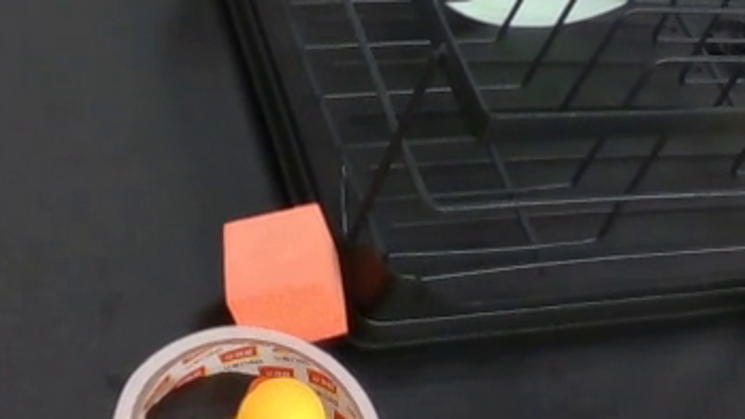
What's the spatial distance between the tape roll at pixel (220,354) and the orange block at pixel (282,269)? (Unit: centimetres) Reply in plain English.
Going straight from the tape roll at pixel (220,354) to the orange block at pixel (282,269) covers 3.8 centimetres.

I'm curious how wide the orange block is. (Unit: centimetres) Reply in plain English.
Side to side, the width of the orange block is about 4.3 centimetres.

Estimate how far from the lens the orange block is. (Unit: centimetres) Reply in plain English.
Measured from the camera, the orange block is 48.0 centimetres away.

